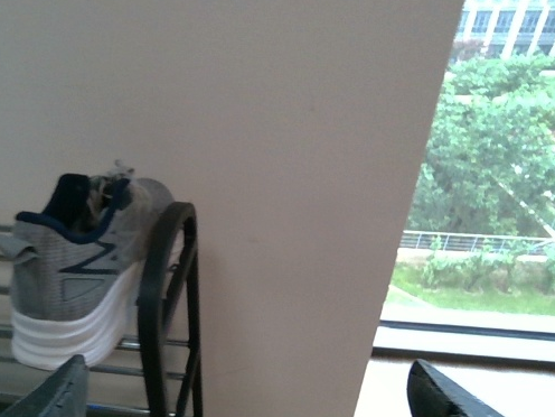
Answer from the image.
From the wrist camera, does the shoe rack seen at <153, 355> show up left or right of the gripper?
left
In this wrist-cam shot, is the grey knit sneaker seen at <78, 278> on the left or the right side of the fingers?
left
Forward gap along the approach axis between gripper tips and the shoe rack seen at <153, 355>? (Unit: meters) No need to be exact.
0.17 meters
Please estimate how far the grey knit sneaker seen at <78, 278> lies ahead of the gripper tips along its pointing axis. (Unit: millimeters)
204 millimeters
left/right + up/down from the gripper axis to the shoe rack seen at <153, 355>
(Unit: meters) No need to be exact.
0.05 meters left; 0.14 meters down
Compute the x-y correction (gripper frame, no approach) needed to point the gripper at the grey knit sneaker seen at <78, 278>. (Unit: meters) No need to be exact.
0.11 meters left; 0.10 meters down
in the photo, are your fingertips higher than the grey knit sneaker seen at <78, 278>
no
